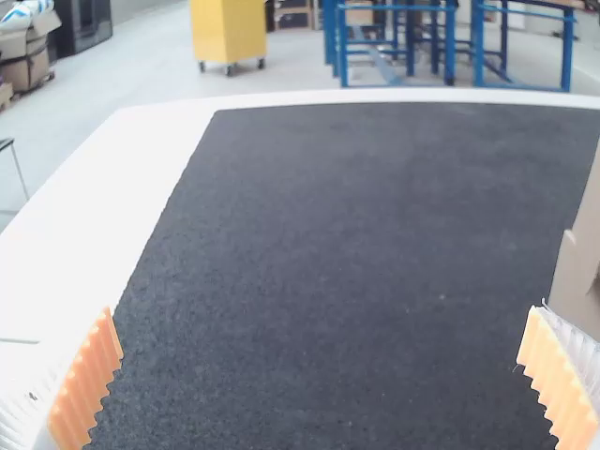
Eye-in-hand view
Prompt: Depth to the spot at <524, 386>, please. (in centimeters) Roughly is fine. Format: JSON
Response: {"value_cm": 34}

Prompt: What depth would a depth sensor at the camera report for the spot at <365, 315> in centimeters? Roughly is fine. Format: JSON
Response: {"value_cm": 42}

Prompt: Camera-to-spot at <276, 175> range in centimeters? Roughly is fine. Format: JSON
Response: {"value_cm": 67}

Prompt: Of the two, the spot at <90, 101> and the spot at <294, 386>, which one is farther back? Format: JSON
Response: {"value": "spot at <90, 101>"}

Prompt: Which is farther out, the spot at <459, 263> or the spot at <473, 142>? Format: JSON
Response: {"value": "spot at <473, 142>"}

